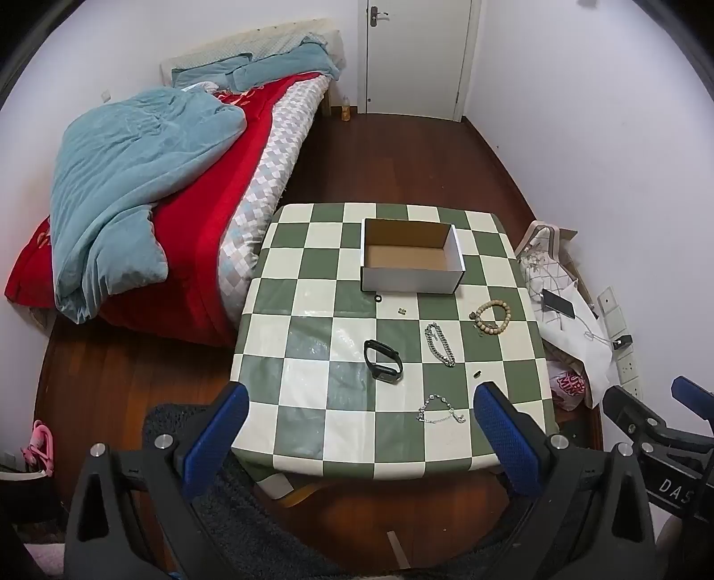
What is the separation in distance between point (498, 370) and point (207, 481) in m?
0.471

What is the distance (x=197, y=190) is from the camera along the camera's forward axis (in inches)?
23.96

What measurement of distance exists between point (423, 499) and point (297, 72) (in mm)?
2350

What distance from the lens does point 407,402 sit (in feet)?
1.330

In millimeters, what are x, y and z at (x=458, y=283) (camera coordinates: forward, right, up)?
(479, 180, 36)

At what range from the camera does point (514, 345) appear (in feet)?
1.485

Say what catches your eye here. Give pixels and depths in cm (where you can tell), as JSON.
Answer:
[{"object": "bed", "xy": [178, 188], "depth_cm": 59.3}, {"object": "thick silver chain", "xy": [439, 345]}, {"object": "black ring", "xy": [379, 298]}, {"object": "empty white cardboard box", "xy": [413, 258], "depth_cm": 55.3}, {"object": "green-and-white checkered table", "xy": [312, 420], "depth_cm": 38.9}, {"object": "thin silver chain", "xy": [441, 409]}]

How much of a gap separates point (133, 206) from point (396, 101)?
2.267 meters

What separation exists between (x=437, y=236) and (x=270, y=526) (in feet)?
1.959

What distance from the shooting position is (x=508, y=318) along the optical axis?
1.559 ft

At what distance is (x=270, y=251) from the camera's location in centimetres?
56.0

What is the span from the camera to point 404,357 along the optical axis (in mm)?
444

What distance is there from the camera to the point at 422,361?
17.37 inches

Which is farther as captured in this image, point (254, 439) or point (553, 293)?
point (553, 293)

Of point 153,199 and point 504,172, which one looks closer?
point 153,199

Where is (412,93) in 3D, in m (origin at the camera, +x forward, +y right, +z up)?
(1.814, 0.449, 1.801)

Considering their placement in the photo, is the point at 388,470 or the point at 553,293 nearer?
the point at 388,470

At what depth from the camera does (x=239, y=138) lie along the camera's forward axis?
0.780 m
